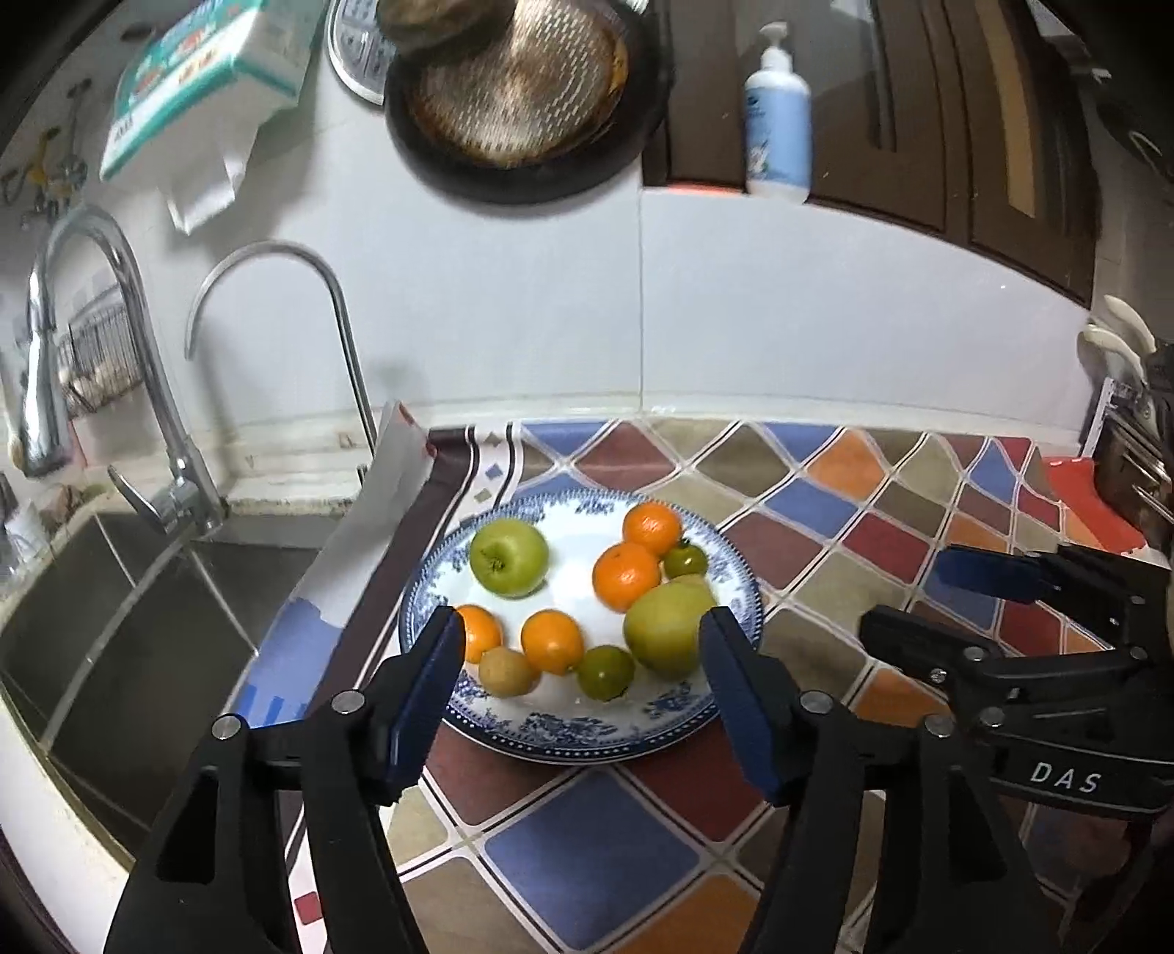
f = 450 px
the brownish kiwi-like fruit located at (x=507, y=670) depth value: 21 centimeters
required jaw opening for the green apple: 5 centimeters
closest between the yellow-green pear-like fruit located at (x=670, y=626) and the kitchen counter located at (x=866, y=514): The yellow-green pear-like fruit
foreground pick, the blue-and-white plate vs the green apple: The blue-and-white plate
